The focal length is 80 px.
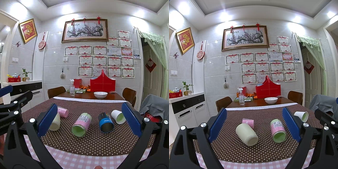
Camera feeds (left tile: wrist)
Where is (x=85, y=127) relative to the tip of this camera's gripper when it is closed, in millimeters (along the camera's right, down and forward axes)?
(-5, 152, 181)

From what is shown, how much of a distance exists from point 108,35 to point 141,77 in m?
1.056

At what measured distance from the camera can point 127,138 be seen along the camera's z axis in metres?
0.255

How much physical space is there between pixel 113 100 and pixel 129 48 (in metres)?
1.147

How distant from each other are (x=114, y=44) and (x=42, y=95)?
1.853m

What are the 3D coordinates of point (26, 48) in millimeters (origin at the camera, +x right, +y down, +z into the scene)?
(-1337, -791, 1327)

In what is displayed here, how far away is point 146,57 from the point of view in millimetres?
1785

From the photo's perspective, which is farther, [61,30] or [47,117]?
[61,30]

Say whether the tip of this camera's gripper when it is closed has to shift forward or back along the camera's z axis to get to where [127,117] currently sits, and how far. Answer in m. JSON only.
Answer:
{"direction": "back", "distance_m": 0.040}

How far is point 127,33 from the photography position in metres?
1.246

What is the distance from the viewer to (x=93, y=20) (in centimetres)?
132.2

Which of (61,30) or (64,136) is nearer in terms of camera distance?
(64,136)

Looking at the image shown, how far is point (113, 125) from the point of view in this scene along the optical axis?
32.4 cm

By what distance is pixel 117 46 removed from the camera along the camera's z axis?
4.364ft

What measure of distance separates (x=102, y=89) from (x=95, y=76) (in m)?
0.315

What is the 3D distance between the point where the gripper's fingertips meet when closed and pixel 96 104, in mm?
620

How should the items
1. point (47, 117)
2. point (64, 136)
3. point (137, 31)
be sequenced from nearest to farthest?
point (47, 117)
point (64, 136)
point (137, 31)

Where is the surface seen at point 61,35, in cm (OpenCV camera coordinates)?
(-52.3, -106.2, 148.1)

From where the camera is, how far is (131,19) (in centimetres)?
116.5

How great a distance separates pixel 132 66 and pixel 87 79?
0.915 metres

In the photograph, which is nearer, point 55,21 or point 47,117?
point 47,117

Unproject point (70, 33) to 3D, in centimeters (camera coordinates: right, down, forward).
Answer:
(-31.7, -107.8, 143.6)

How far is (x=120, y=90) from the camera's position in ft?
4.636

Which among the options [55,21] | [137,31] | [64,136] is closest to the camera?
[64,136]

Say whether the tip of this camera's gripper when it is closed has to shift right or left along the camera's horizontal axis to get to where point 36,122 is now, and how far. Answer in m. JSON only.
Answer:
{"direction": "left", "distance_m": 0.060}

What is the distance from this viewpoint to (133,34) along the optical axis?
1220 mm

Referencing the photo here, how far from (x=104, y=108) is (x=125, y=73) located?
1049 millimetres
